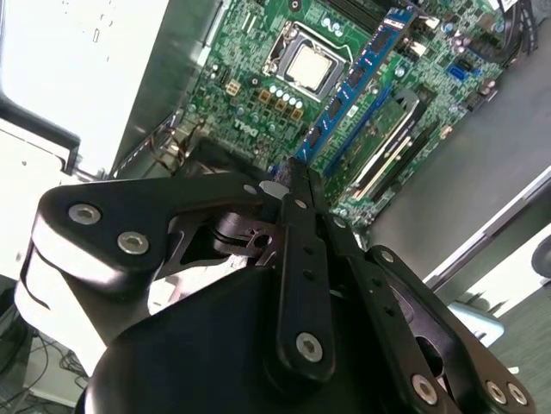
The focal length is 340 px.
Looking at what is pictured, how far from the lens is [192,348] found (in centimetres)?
6.1

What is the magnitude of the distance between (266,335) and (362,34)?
0.30 m

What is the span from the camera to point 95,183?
0.08 meters

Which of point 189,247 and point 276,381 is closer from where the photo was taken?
point 276,381

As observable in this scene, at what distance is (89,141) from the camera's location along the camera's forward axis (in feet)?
0.72

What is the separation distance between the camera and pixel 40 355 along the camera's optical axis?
1.86 metres

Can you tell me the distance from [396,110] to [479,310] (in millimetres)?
355

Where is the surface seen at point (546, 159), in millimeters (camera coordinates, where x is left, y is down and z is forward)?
(-173, -29, 215)

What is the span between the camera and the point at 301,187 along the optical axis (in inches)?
5.62

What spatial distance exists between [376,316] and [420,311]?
0.03 m

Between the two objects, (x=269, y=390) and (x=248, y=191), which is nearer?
(x=269, y=390)

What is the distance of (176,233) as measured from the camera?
94 millimetres

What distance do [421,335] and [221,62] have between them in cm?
29.7

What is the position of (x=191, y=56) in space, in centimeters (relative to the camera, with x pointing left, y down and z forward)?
(7.3, -13.1, 29.9)

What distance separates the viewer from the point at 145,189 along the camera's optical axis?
0.292 ft

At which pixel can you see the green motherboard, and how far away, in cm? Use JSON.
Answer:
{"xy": [257, 112], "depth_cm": 34.6}

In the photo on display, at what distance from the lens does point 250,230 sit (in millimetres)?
113

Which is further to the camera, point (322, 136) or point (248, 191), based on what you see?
point (322, 136)
